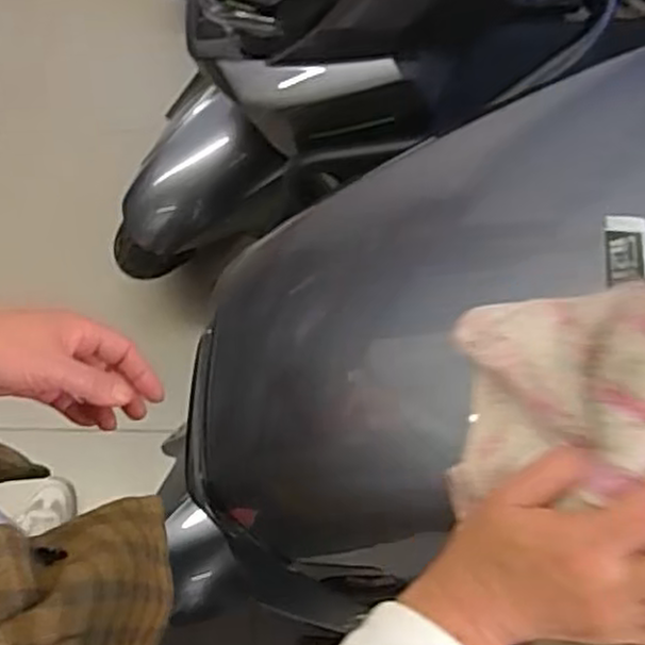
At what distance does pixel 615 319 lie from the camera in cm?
39.1

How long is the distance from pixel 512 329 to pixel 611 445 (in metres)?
0.086

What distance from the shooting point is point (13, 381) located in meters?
0.439

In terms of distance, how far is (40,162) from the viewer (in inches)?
57.81

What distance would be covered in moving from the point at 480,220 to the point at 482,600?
15.64 inches

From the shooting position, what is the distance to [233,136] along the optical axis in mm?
1066

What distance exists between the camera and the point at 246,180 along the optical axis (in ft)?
3.400

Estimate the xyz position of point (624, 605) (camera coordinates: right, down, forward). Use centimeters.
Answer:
(13.7, 13.1, 36.5)

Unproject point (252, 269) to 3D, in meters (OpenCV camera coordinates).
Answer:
(-0.085, -0.058, 0.912)

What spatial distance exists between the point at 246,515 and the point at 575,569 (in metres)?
0.342

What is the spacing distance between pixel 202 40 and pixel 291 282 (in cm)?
28.8

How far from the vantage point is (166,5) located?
1586mm

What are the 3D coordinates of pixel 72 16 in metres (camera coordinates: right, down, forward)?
(-0.515, -0.618, 1.595)

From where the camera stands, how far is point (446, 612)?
1.270ft

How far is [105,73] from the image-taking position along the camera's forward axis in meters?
1.546

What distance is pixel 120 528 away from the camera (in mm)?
479
